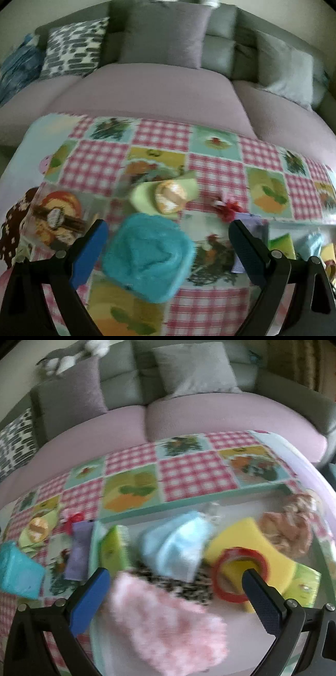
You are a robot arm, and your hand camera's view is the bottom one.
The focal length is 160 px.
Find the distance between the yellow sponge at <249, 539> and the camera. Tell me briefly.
0.160 m, roughly.

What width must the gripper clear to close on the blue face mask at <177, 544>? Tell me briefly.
Something like 0.066 m.

